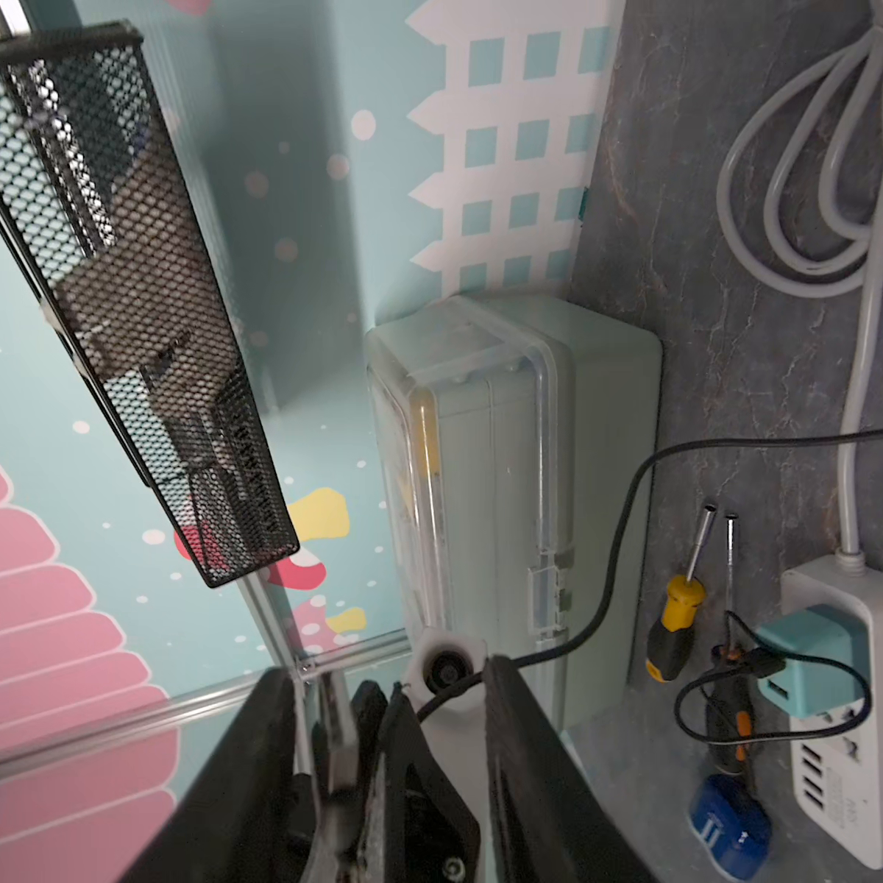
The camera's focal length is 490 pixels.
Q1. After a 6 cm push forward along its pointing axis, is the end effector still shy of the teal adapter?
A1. Yes.

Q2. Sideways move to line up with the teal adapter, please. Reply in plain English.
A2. The horizontal offset in the image from the tool tip to the teal adapter is 22.5 cm to the right.

